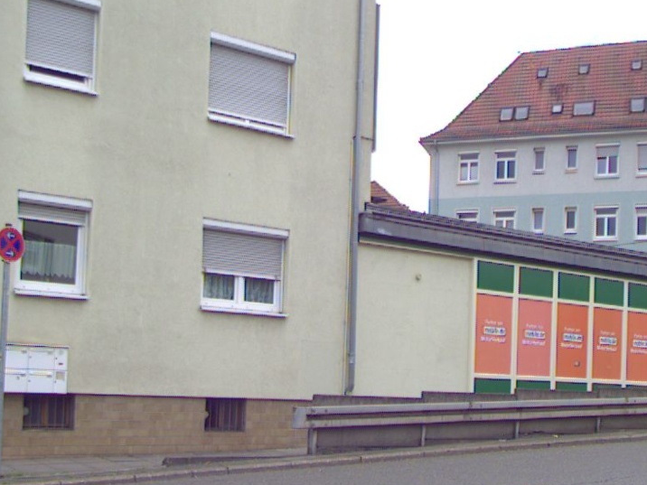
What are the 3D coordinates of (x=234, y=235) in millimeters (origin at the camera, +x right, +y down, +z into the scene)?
(-1479, -104, 14625)

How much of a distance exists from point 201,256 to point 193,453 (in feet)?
11.7

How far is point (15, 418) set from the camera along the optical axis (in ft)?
39.9

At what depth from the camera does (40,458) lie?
1151 centimetres

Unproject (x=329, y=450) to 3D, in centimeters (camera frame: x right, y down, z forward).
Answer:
(8, 286, 1251)

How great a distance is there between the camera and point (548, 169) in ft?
172

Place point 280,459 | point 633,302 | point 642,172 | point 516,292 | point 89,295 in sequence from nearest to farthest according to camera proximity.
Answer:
1. point 280,459
2. point 89,295
3. point 516,292
4. point 633,302
5. point 642,172

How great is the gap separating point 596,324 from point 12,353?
12.8 meters

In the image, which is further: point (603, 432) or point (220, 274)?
point (603, 432)

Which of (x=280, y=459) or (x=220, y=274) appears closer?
(x=280, y=459)

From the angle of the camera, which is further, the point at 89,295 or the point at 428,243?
the point at 428,243

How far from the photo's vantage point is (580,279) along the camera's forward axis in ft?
63.8

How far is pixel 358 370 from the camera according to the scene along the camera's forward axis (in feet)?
51.9

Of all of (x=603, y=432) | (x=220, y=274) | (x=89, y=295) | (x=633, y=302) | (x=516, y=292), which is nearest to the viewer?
(x=89, y=295)

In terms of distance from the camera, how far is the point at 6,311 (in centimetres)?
1220

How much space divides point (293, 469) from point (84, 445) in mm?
3521

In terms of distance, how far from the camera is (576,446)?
548 inches

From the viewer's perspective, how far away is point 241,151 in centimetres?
1471

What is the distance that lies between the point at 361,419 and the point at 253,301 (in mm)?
2742

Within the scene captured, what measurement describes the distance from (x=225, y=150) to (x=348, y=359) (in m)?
4.08

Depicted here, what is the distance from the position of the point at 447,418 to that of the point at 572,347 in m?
5.74

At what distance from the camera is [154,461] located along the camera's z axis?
11272 mm

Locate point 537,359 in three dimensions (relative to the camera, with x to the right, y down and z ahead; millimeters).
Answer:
(4381, 2348, 18457)
